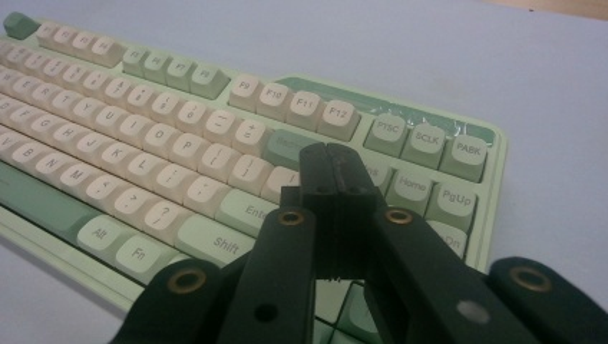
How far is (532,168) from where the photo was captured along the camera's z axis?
18.3cm

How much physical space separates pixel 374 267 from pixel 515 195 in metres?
0.139

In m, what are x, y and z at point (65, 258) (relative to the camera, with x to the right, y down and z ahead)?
(-0.108, 0.040, 0.140)

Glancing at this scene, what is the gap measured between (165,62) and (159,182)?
88 millimetres

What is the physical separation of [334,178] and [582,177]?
0.176m

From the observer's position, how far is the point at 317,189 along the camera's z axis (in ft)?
0.277

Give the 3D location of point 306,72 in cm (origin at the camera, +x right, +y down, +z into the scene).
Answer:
(0.2, -7.8, 24.5)

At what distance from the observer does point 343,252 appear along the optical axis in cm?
8.3

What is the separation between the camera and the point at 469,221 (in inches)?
5.13

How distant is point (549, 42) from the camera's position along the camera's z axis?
0.818 feet

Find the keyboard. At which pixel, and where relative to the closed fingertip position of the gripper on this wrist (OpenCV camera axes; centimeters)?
[178,135], offset (-7.6, -2.6, 5.6)

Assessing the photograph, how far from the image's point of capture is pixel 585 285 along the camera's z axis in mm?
145

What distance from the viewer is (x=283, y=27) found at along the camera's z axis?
0.282m

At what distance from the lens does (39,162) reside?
16.4 cm

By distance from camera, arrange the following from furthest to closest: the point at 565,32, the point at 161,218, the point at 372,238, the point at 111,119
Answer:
the point at 565,32
the point at 111,119
the point at 161,218
the point at 372,238

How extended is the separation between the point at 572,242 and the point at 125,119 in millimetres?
248

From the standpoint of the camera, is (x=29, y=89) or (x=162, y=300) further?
(x=29, y=89)

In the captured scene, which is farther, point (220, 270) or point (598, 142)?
point (598, 142)
